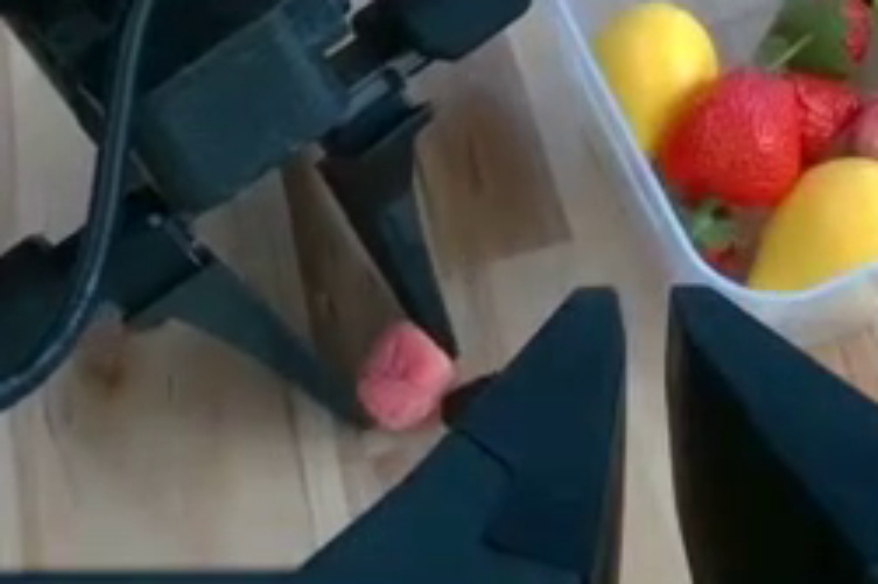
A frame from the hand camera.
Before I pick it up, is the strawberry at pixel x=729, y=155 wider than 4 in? nope
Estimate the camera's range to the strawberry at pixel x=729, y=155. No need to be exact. 35 cm
